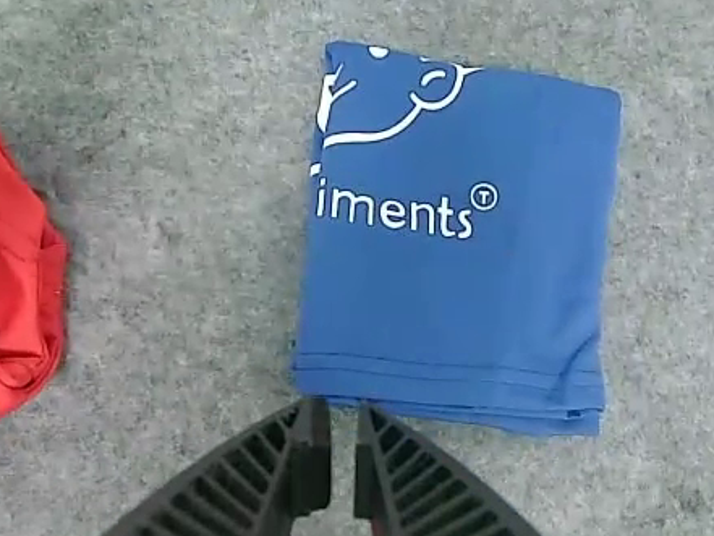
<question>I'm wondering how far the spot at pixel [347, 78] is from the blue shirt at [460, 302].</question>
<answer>0.114 metres</answer>
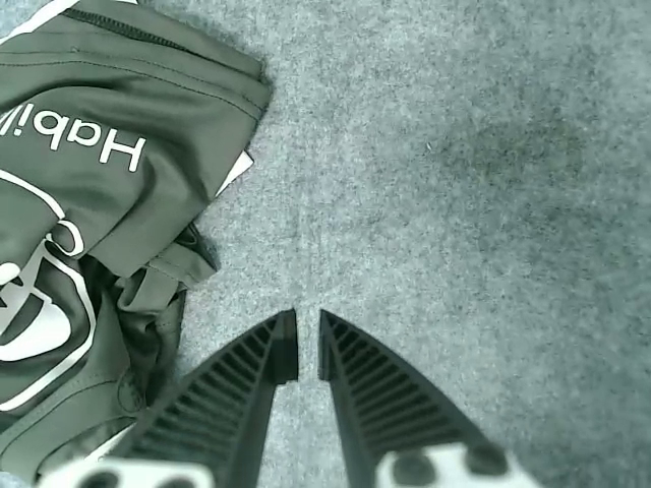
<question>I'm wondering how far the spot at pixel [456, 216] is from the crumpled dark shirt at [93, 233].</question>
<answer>0.184 metres</answer>
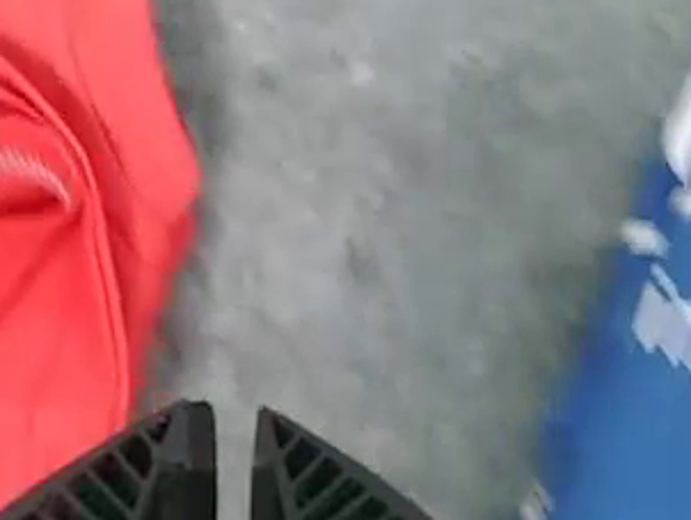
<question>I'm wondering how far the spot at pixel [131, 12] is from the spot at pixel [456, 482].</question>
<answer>0.138 metres</answer>
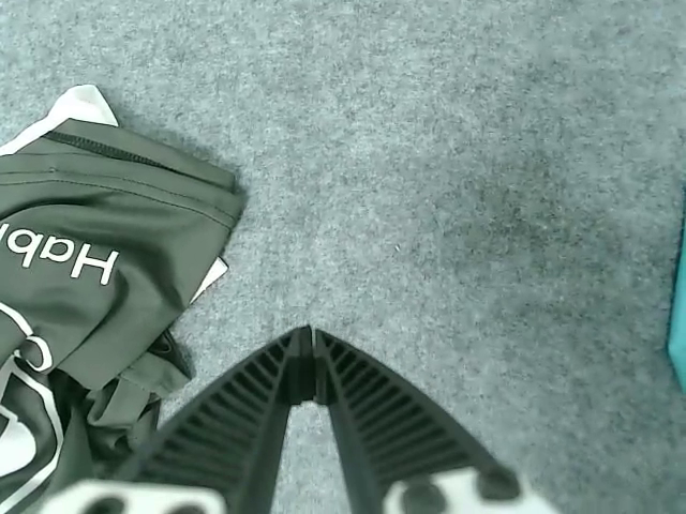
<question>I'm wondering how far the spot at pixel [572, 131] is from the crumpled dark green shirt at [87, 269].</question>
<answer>0.259 metres</answer>
